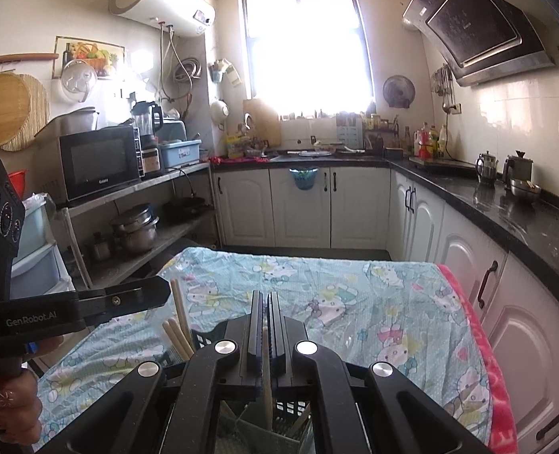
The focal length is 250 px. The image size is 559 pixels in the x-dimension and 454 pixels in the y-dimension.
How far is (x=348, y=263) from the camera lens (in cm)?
61.4

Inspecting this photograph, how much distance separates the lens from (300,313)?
0.447 m

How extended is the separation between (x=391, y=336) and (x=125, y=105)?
1.773m

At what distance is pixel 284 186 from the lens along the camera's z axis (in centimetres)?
163.7

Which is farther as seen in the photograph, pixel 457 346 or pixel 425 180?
pixel 425 180

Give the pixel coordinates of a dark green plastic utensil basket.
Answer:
[285, 428]

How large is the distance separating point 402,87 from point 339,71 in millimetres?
567

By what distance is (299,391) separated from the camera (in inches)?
2.48

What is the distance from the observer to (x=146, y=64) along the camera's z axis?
131.4 cm

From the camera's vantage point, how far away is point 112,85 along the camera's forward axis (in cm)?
107.6

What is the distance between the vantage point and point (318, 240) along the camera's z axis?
173.9 cm

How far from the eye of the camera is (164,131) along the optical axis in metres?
1.448

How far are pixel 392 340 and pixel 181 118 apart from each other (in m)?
2.024

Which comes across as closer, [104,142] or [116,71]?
[104,142]

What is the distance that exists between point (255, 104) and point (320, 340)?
205.1 cm

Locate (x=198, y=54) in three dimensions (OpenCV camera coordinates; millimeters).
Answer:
(-652, -1467, 1604)

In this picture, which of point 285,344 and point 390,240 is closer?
point 285,344

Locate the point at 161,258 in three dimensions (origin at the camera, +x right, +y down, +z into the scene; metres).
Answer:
(-0.677, 0.176, 1.290)
